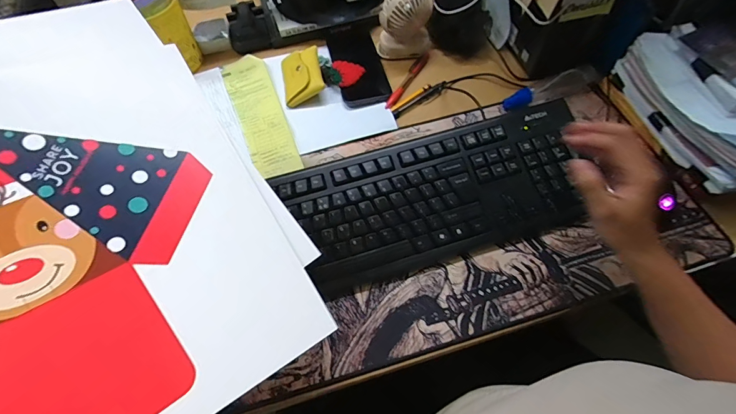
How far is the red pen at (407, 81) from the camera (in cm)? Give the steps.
Edges: (427, 53), (385, 108)
Physical size parallel to the image plane ≈ 10.8 cm
Size in the image = √((427 − 385)² + (108 − 53)²) = 69 px
Focal length ≈ 370 px
Distance from the camera = focal length × physical size / size in the image = 370 × 10.8 / 69 = 57.9 cm
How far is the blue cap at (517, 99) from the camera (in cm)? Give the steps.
Edges: (504, 110), (532, 91)
Physical size parallel to the image plane ≈ 4.9 cm
Size in the image = √((532 − 504)² + (110 − 91)²) = 34 px
Distance from the camera = focal length × physical size / size in the image = 370 × 4.9 / 34 = 53.3 cm
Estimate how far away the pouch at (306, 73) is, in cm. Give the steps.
Edges: (295, 51), (306, 101)
Physical size parallel to the image plane ≈ 7.9 cm
Size in the image = √((306 − 295)² + (101 − 51)²) = 51 px
Distance from the camera = focal length × physical size / size in the image = 370 × 7.9 / 51 = 57.3 cm
